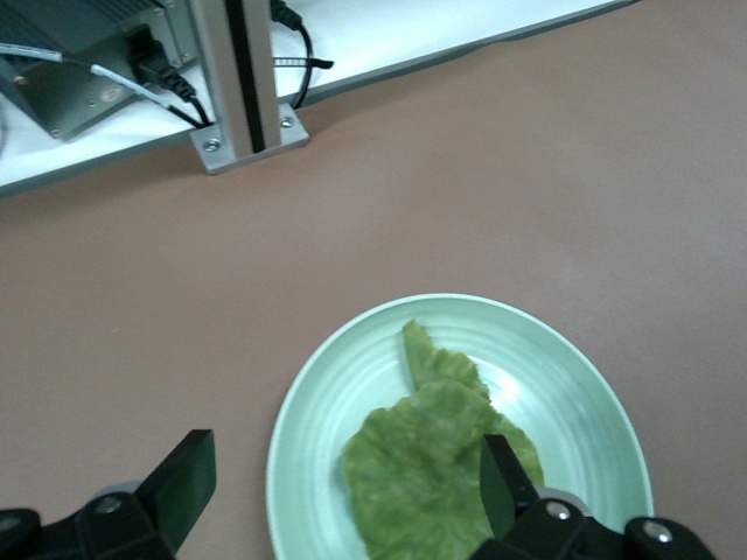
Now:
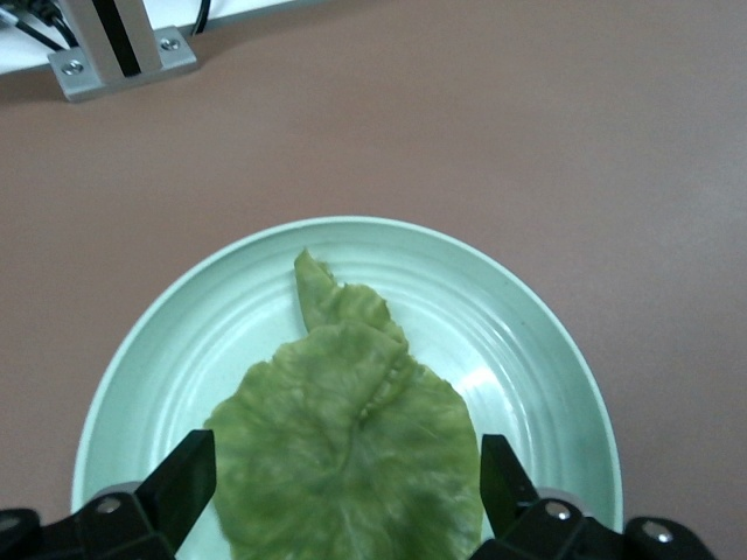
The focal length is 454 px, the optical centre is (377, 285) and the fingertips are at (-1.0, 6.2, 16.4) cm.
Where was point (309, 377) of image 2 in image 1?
[421, 424]
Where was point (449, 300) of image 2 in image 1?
[521, 361]
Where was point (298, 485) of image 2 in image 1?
[414, 504]
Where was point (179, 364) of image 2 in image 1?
[322, 407]
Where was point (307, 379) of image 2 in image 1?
[419, 425]
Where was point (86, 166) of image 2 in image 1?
[229, 234]
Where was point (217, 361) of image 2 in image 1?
[349, 405]
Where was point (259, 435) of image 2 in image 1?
[385, 466]
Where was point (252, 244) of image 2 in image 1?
[371, 316]
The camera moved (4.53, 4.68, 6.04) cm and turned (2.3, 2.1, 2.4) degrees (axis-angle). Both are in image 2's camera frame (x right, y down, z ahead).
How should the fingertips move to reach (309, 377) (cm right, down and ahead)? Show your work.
Match in image 1: (421, 424)
Lens distortion: small
Corrected for the turn = (421, 424) rotated by (-2.3, -2.1, -2.4) degrees = (411, 442)
Shift in x = 411 - 309 = 102 px
Pixels from centre = 411 - 377 = 34 px
Depth = (focal length * move right - pixels from centre * move ahead) / shift = (454 * 4.53 - 34 * 6.04) / 102 = (2056.62 - 205.36) / 102 = 1851.26 / 102 = 18.1 cm
Right of the camera = (x - centre x) * depth / focal length = (309 - 377) * 18.1 / 454 = -2.7 cm
Down from the camera = (y - centre y) * depth / focal length = (377 - 285) * 18.1 / 454 = 3.7 cm
Offset = (right, down, depth) - fingertips = (-2.7, 3.7, 18.1) - (-1.0, 6.2, 16.4) = (-1.7, -2.5, 1.7) cm
Would the fingertips close on that exact spot? no
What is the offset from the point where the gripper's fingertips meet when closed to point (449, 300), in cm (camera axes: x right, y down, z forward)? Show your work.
Match in image 1: (521, 361)
Lens distortion: small
Corrected for the turn = (521, 361) rotated by (-2.3, -2.1, -2.4) degrees = (507, 373)
Shift in y = 373 - 300 = 73 px
Pixels from centre = 373 - 285 = 88 px
Depth = (focal length * move down - pixels from centre * move ahead) / shift = (454 * 4.68 - 88 * 6.04) / 73 = (2124.72 - 531.52) / 73 = 1593.2 / 73 = 21.8 cm
Right of the camera = (x - centre x) * depth / focal length = (449 - 377) * 21.8 / 454 = 3.5 cm
Down from the camera = (y - centre y) * depth / focal length = (300 - 285) * 21.8 / 454 = 0.7 cm
Offset = (right, down, depth) - fingertips = (3.5, 0.7, 21.8) - (-1.0, 6.2, 16.4) = (4.5, -5.5, 5.4) cm
Would the fingertips close on that exact spot? no
